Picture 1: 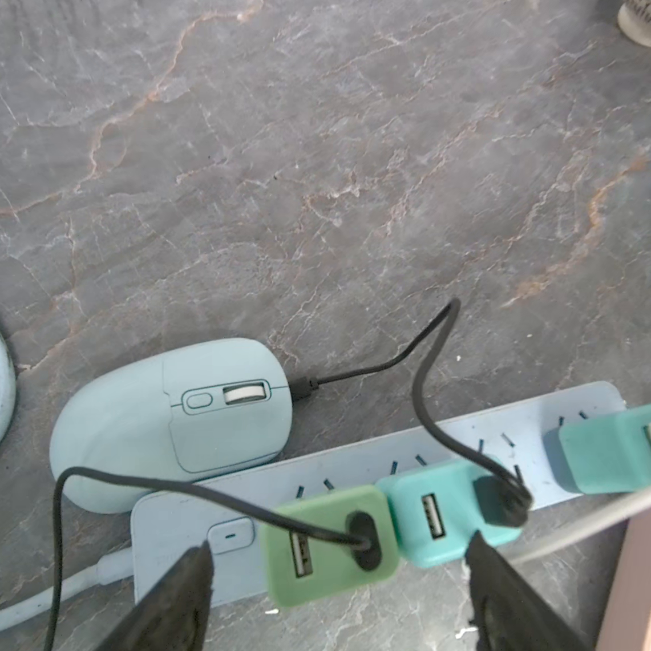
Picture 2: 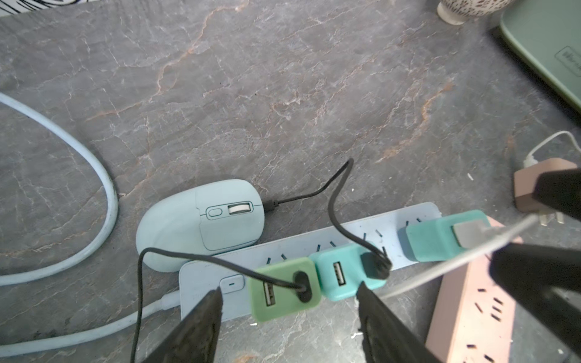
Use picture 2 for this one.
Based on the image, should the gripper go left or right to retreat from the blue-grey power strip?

Right.

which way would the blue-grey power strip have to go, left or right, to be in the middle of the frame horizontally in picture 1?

Right.

